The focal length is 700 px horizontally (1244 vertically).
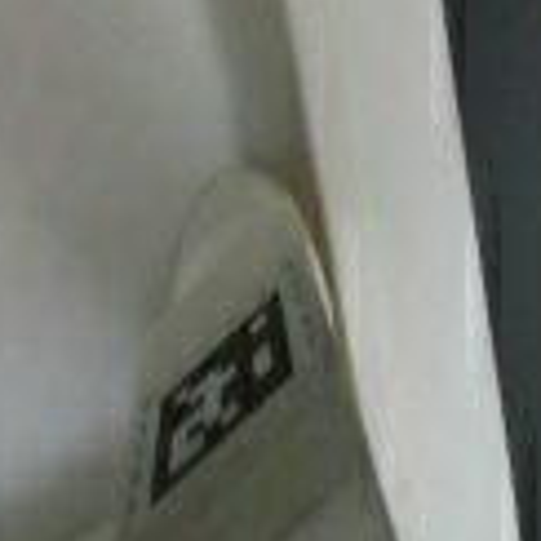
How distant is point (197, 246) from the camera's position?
146 mm

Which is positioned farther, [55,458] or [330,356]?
[55,458]

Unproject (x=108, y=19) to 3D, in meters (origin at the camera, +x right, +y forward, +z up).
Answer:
(-0.035, 0.151, 0.031)

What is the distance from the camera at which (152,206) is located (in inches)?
6.21

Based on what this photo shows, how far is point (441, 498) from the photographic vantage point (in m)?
0.144

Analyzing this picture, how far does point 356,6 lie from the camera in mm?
127

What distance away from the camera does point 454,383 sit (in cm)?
14.0

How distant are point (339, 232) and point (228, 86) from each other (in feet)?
0.118

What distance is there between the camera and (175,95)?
154mm

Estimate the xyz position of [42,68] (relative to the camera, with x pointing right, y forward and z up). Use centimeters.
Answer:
(-5.0, 15.2, 2.5)

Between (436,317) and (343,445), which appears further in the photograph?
(436,317)

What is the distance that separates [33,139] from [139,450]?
70mm

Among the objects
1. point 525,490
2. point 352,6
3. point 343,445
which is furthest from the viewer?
point 525,490

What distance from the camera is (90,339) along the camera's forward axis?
16.2cm

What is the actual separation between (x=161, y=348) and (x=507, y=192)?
0.088 m

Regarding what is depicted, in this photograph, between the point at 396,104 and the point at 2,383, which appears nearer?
the point at 396,104

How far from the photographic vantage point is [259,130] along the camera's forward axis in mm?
156

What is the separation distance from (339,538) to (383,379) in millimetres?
75

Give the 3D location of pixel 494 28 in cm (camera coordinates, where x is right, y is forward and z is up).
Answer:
(5.0, 15.8, 3.1)

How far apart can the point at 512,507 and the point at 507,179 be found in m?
0.044

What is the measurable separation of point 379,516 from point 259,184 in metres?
0.091

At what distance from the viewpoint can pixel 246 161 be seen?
15.8cm

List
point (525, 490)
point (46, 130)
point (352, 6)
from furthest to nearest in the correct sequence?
point (525, 490)
point (46, 130)
point (352, 6)
